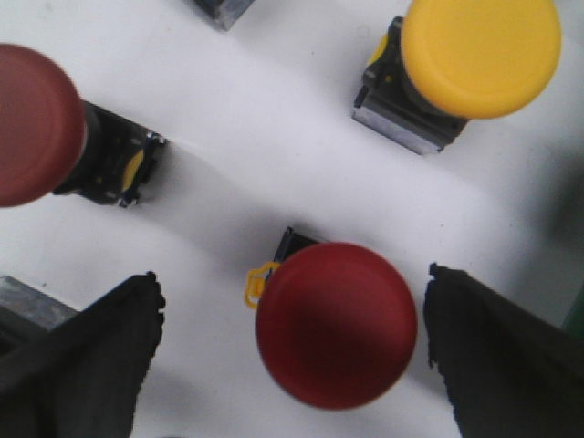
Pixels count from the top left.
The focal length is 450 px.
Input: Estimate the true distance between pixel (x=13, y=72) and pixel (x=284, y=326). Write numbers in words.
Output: Nine centimetres
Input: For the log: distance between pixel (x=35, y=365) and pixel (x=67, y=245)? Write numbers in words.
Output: Twelve centimetres
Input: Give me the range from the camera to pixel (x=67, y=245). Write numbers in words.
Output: Eighteen centimetres
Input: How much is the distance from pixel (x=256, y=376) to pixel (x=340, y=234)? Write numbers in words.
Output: Seven centimetres
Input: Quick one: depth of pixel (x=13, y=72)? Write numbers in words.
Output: Ten centimetres
